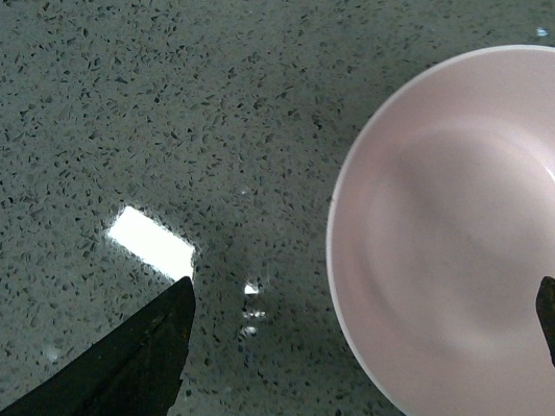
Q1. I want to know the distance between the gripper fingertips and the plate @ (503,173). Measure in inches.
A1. 3.7 in.

